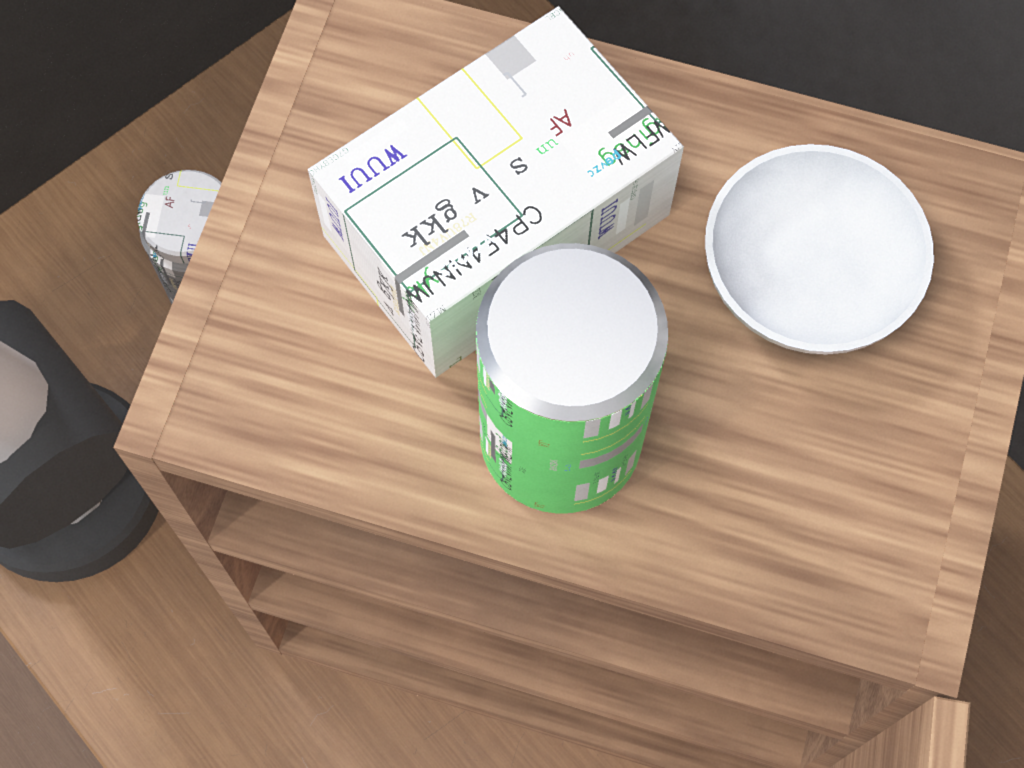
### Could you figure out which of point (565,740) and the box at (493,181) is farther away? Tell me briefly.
Point (565,740) lies farther out.

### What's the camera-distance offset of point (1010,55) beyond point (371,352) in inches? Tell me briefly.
By about 12.2 in.

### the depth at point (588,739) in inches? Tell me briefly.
I'd say 40.1 in.

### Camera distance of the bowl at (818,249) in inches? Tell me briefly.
Approximately 27.3 in.

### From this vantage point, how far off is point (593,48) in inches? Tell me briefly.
Roughly 26.0 in.

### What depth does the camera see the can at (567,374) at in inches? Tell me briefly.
Around 21.5 in.

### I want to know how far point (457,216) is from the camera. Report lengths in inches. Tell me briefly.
The depth is 24.9 in.

